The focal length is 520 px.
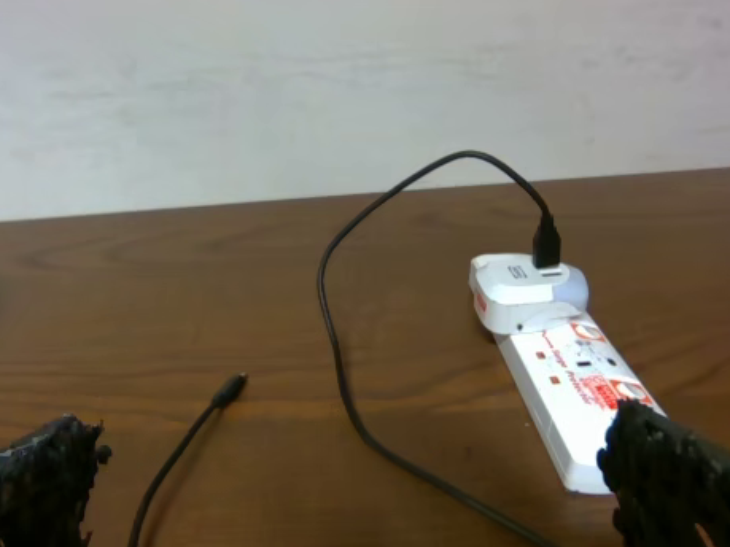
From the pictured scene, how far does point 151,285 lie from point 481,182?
395 mm

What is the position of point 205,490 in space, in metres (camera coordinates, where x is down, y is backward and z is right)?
(0.120, -0.280, -0.088)

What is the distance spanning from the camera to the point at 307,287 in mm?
455

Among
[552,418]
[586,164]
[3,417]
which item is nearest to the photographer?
[552,418]

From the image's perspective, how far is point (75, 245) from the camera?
0.54 m

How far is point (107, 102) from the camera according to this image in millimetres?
543

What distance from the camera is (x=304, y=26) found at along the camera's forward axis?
1.730 ft

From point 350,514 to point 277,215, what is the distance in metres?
0.38

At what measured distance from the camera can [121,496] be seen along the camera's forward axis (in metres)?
0.28

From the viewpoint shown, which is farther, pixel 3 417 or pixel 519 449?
pixel 3 417

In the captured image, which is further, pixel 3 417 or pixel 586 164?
pixel 586 164

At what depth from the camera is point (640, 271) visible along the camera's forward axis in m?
0.45

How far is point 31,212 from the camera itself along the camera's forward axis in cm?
59.9

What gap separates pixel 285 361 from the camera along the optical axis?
1.211 ft

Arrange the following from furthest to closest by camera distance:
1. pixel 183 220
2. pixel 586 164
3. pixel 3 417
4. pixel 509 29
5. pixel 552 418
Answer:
pixel 586 164, pixel 183 220, pixel 509 29, pixel 3 417, pixel 552 418

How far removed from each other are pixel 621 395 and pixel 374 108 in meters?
0.40

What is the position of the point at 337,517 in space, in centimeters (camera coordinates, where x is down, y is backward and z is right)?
(12.5, -26.4, -1.4)

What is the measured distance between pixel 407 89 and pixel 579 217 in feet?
0.75

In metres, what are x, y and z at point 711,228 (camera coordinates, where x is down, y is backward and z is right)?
(-0.044, -0.516, 0.335)

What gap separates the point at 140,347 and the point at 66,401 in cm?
6.5

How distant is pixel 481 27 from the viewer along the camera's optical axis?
545 mm

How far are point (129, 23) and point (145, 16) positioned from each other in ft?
0.06

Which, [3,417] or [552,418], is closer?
[552,418]
